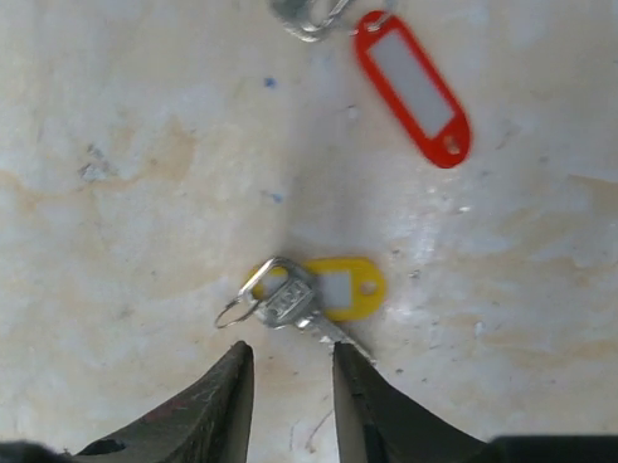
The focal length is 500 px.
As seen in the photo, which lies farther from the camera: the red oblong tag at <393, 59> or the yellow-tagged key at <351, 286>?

yellow-tagged key

